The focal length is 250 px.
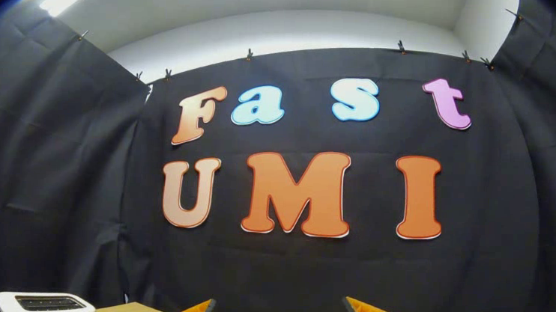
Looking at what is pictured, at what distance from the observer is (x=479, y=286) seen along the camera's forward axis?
52.2 centimetres

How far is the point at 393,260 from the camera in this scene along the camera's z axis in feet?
2.179

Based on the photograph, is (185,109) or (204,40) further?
(204,40)

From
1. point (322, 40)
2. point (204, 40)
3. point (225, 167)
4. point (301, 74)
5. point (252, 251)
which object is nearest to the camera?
point (252, 251)

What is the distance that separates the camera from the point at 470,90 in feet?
2.970

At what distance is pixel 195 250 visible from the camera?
85.2cm

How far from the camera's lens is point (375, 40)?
52.46 inches

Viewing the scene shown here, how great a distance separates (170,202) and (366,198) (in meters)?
0.799

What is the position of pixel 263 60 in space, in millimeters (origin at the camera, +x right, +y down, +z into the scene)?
(-81, -623, 1286)

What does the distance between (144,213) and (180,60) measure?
1230 mm

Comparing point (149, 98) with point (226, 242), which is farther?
point (149, 98)

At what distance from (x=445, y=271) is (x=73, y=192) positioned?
1551 millimetres

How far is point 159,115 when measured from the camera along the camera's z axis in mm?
1295

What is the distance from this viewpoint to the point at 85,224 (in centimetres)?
85.9

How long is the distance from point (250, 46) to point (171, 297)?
1688mm

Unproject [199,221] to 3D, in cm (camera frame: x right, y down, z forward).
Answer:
(-31.2, 28.8, 90.3)

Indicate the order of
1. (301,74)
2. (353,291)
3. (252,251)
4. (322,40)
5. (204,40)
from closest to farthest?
(353,291)
(252,251)
(301,74)
(322,40)
(204,40)

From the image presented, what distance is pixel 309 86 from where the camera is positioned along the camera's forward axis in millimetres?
1098

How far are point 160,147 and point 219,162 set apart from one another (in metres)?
0.408

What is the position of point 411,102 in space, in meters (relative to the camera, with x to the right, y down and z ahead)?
(0.562, -0.294, 0.937)

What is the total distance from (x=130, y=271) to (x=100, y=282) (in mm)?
177

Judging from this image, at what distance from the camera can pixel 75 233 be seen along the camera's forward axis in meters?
0.787

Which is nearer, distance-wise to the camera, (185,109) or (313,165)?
(313,165)
